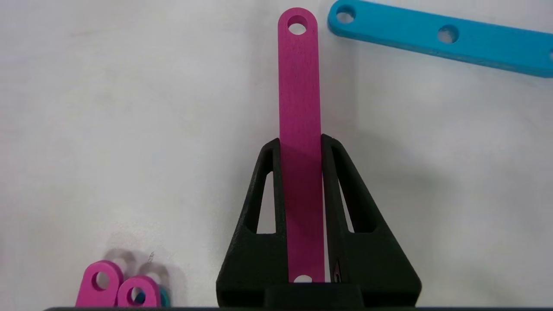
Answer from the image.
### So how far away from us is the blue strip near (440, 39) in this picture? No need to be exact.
0.14 meters.

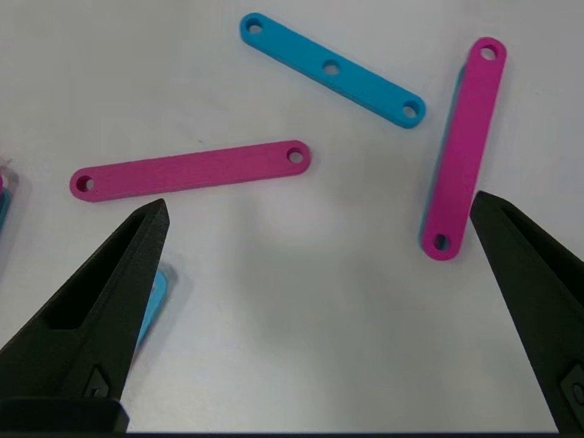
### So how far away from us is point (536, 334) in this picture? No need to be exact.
0.09 meters.

